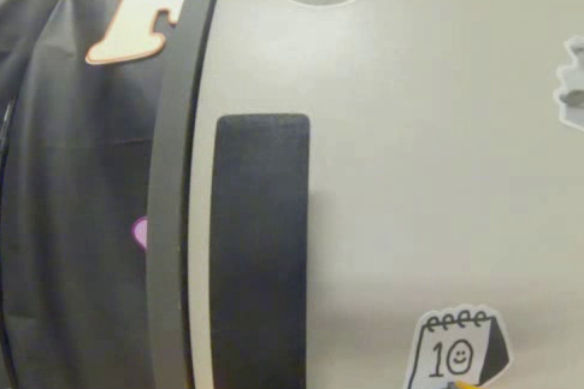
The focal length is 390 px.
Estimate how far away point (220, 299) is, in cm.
11.3
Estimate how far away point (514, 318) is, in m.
0.155
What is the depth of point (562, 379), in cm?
15.6
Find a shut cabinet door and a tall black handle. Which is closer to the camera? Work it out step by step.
Shut cabinet door: at (529, 211), depth ≈ 15.6 cm
Tall black handle: at (260, 296), depth ≈ 11.4 cm
Depths: 11.4 < 15.6
Closer: tall black handle
